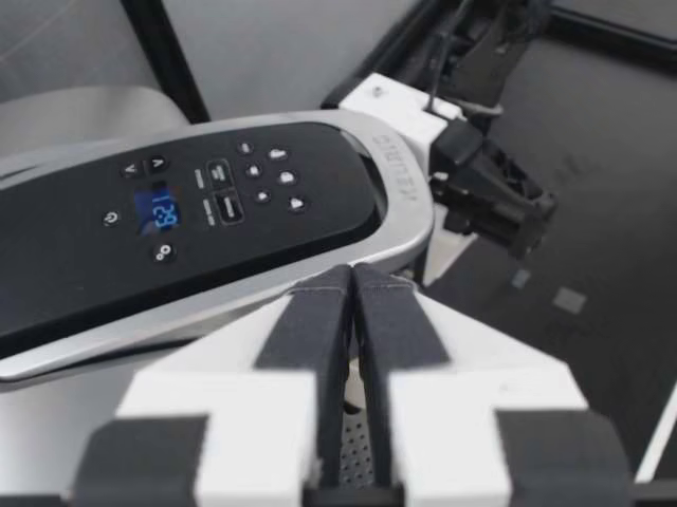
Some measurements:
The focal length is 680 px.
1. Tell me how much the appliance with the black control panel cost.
The photo doesn't show what the appliance cost, so I can't tell.
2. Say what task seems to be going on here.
The gripper seems to be positioned near a silver and black appliance, perhaps to operate or tend it, though the exact task isn't clear.
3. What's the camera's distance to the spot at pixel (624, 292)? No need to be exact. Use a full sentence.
The spot at pixel (624, 292) lies at roughly 57 cm from the camera.
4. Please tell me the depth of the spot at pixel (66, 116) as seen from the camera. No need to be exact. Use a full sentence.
The spot at pixel (66, 116) appears at a camera distance of 35 cm.
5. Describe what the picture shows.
A black and white gripper points toward a silver appliance with a black control panel and a lit blue display, with dark surfaces and what looks like robotic hardware nearby.
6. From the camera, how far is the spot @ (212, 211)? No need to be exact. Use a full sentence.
The estimated depth of the spot @ (212, 211) from the camera is 29 cm.
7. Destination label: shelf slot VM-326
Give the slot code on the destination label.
The slot code is VM-326.
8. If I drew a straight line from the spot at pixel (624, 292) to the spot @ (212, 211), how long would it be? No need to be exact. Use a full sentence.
Measured point to point, the spot at pixel (624, 292) and the spot @ (212, 211) are 40 cm apart.
